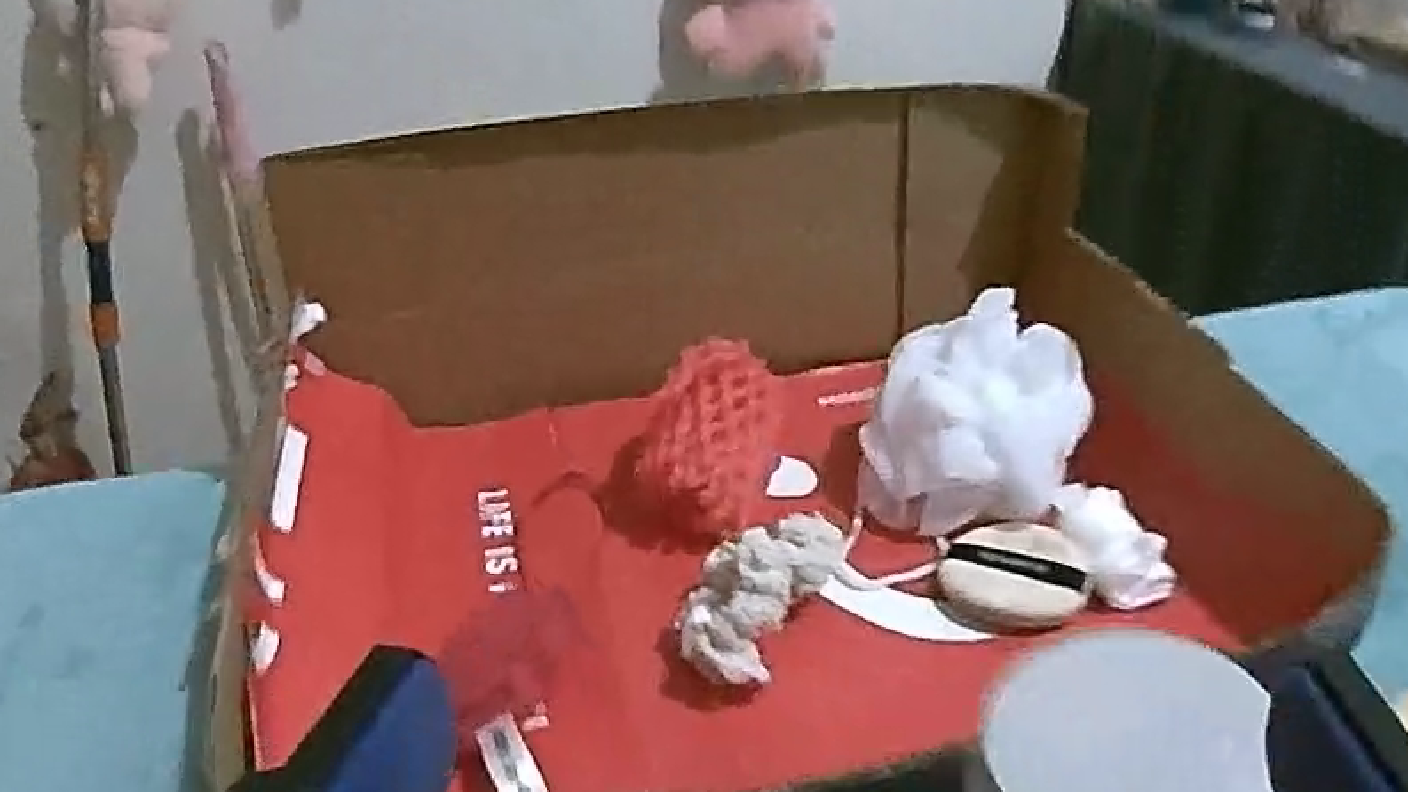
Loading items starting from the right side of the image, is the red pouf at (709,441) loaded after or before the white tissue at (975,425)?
after
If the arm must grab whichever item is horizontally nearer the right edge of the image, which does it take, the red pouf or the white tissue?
the white tissue
